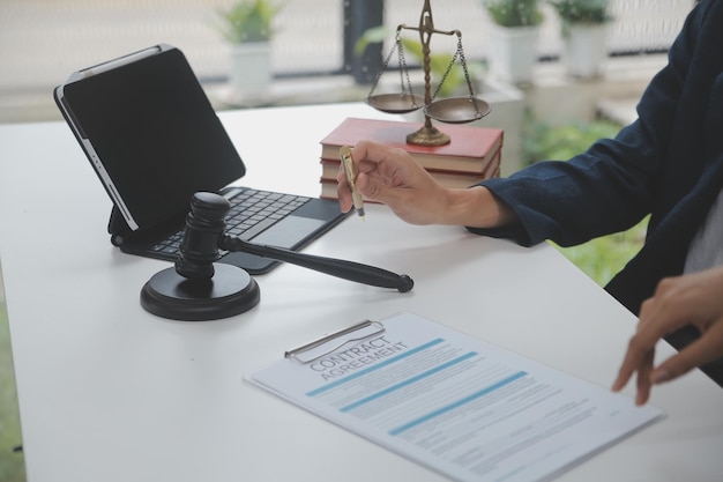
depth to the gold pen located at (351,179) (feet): 5.9
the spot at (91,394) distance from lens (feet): 5.0
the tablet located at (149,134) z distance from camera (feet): 6.0
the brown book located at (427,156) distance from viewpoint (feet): 6.3
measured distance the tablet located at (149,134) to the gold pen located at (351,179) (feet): 0.8
